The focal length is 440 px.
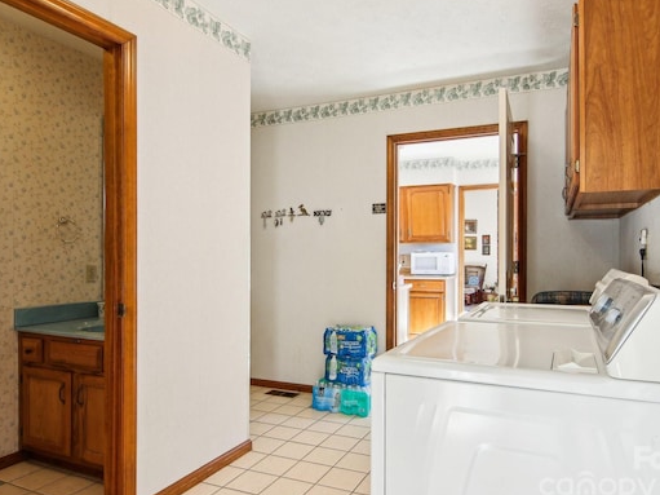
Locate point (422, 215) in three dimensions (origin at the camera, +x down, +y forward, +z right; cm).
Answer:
(-47, 635, 135)

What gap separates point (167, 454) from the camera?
2144 mm

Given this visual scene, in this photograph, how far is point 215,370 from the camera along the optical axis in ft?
8.03

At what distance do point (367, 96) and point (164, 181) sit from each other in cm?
204

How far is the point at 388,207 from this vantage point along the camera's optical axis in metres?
3.55

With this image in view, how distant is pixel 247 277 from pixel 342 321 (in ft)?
4.08

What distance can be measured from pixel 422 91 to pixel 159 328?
256 cm

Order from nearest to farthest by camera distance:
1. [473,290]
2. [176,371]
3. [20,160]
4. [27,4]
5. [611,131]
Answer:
[611,131], [27,4], [176,371], [20,160], [473,290]

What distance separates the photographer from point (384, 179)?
11.7 feet

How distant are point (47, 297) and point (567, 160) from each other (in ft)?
10.2

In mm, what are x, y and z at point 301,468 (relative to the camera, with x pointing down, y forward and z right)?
(1219, 2467, -154)

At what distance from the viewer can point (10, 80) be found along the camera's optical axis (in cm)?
262

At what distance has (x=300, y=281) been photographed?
12.8 ft

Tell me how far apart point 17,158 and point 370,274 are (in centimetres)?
245

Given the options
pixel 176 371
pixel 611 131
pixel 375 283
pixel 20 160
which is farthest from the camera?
pixel 375 283

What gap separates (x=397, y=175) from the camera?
361cm

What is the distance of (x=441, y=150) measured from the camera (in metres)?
5.87

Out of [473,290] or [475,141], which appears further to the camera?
[473,290]

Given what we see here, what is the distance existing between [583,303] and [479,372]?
1.76 metres

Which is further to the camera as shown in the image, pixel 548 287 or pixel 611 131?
pixel 548 287

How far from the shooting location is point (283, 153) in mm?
4003

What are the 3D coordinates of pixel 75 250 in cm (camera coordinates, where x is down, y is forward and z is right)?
(2, 297, -164)
